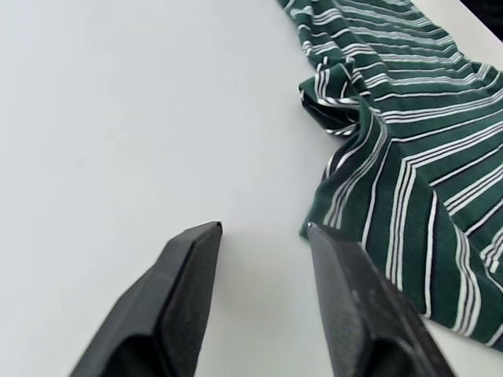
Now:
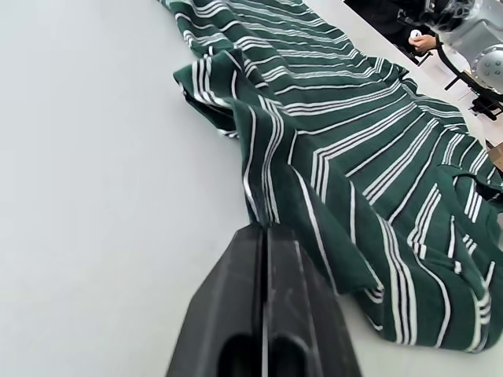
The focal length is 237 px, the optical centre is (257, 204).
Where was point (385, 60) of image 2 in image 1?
[491, 67]
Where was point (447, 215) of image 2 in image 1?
out of view
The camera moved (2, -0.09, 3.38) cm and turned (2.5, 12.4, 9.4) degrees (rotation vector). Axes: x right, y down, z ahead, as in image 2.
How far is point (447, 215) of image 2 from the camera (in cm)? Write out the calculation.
In image 1: out of view, so can't triangulate
Estimated depth ≈ 18.3 cm
